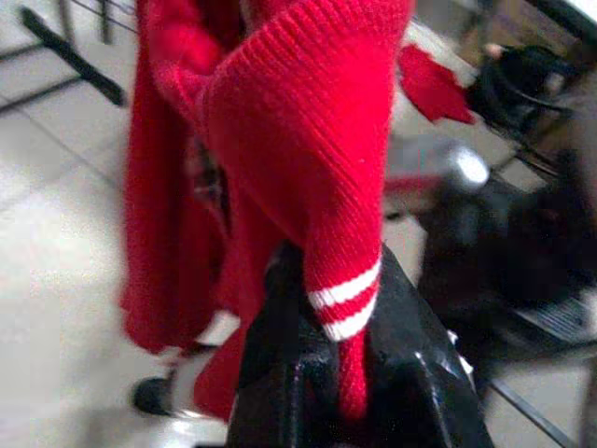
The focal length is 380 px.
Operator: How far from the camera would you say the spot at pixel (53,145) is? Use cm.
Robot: It's roughly 88.8cm from the lens.
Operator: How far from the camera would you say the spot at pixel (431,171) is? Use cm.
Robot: It's roughly 40.4cm from the lens.
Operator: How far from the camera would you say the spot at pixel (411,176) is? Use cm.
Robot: It's roughly 41.5cm from the lens.
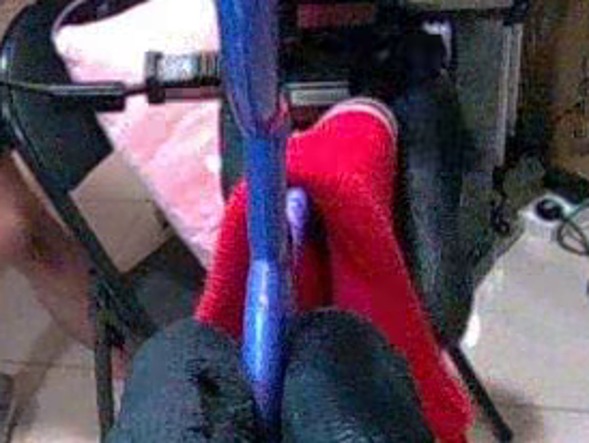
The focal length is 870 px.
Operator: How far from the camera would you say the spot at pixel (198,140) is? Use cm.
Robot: It's roughly 84.1cm from the lens.
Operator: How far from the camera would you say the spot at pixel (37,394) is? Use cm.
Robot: It's roughly 125.0cm from the lens.
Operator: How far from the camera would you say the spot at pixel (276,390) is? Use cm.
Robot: It's roughly 8.1cm from the lens.
